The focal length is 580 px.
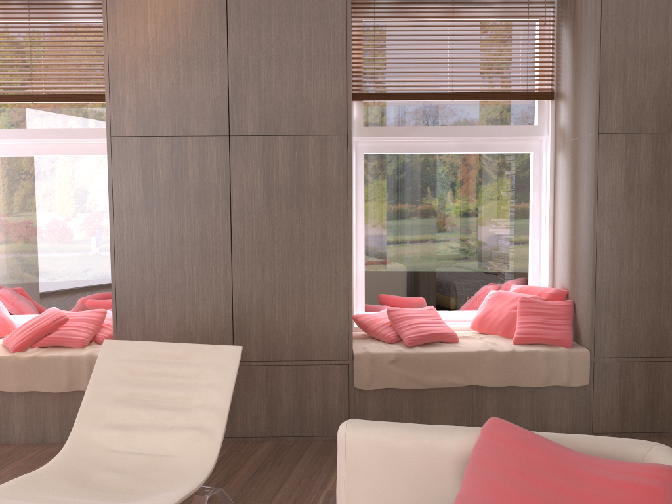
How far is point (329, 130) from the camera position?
3.35m

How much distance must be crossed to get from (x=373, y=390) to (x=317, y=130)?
156 centimetres

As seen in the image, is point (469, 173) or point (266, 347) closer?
point (266, 347)

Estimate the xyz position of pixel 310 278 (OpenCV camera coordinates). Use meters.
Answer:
(-0.15, 0.16, 3.40)

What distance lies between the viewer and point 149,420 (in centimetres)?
254

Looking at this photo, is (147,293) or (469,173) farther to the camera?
(469,173)

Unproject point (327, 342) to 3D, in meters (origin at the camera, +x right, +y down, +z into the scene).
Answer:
(-0.05, 0.53, 3.43)

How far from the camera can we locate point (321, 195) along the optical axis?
3.37 meters

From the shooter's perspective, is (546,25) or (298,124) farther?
(546,25)

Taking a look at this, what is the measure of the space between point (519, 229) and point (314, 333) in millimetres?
1709

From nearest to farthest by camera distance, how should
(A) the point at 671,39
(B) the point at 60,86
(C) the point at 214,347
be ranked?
1. (C) the point at 214,347
2. (A) the point at 671,39
3. (B) the point at 60,86

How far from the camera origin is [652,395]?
3.47 m

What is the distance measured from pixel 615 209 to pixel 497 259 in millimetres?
934

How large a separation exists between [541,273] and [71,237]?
10.9 feet

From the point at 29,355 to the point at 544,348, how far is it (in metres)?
3.04

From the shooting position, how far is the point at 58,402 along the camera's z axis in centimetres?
344

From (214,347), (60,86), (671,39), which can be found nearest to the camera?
(214,347)

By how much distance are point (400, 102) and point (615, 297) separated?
1854 millimetres

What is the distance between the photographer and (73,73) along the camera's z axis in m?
3.87

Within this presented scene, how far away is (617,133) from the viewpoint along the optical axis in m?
3.39

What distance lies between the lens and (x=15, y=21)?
12.7 feet

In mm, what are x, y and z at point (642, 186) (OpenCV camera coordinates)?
(1783, -384, 3390)

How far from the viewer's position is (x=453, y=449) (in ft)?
5.09
